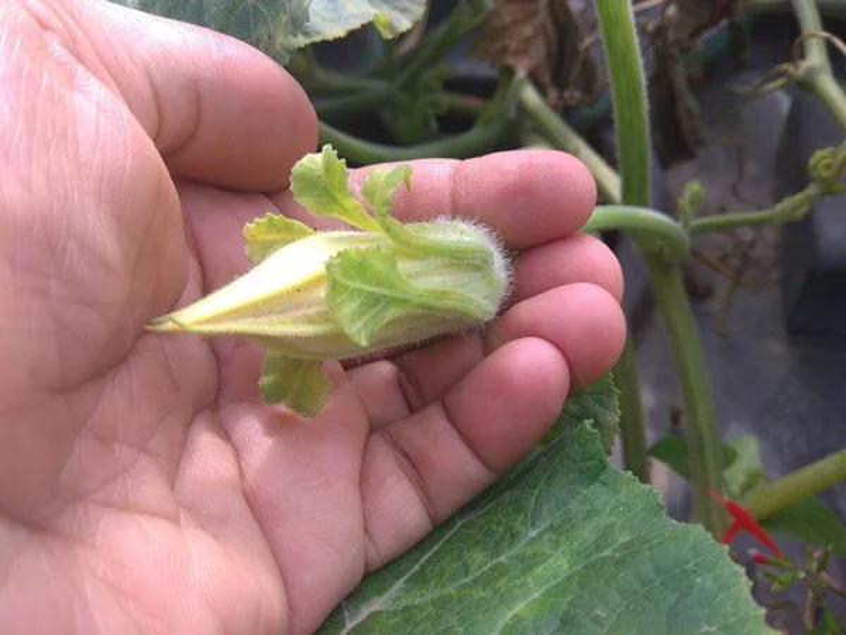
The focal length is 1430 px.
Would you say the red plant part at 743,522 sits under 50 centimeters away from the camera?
yep
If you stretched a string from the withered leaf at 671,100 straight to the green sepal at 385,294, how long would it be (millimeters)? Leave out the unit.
171
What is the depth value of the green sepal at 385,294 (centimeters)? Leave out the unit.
26.3
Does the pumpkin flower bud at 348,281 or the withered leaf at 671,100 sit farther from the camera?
withered leaf
